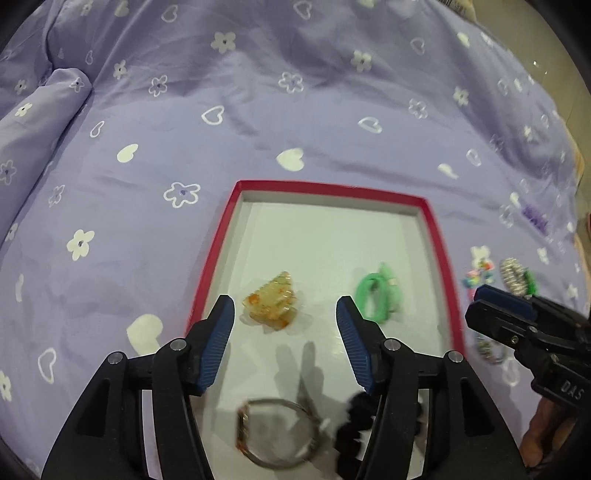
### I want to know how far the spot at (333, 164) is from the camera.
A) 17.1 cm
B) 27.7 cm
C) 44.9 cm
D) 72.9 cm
B

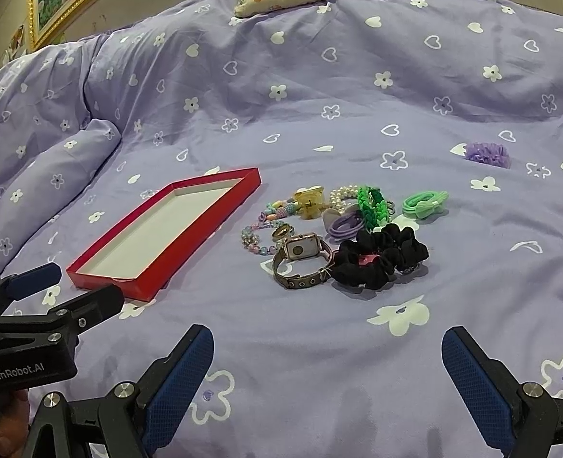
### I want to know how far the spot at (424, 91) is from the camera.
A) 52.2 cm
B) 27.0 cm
A

